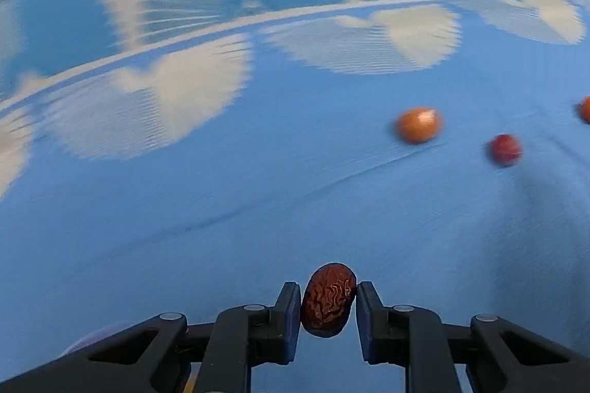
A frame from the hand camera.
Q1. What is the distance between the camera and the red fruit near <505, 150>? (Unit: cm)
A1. It's roughly 34.4 centimeters from the lens.

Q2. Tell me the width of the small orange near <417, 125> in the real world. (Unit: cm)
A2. Close to 4.4 centimeters.

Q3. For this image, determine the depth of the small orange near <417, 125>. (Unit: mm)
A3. About 354 millimeters.

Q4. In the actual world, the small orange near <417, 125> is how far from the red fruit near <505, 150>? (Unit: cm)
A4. Best guess: 9.2 centimeters.

